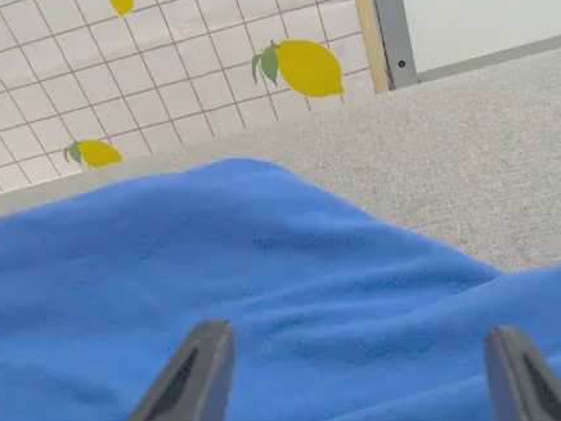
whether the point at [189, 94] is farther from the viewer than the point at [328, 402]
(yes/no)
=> yes
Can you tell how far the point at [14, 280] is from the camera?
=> About 252 mm from the camera.
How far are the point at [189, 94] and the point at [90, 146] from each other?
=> Roughly 176 mm.
